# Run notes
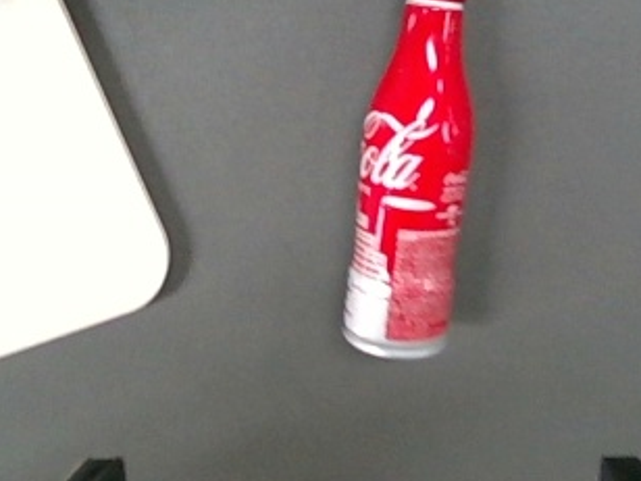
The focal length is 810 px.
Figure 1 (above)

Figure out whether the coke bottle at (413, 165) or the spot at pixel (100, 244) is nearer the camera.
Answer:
The coke bottle at (413, 165)
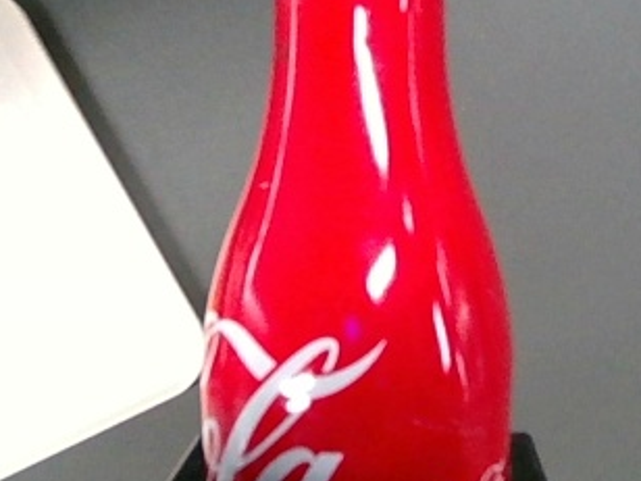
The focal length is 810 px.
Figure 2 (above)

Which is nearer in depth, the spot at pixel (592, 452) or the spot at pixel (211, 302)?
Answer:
The spot at pixel (211, 302)
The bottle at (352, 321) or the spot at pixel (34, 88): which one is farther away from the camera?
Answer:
The spot at pixel (34, 88)
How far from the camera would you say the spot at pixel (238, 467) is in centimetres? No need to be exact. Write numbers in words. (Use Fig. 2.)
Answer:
Twelve centimetres
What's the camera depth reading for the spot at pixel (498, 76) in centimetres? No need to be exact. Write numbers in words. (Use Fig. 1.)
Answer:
Thirty-eight centimetres
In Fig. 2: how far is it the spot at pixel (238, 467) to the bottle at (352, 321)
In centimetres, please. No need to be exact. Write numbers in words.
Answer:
Three centimetres
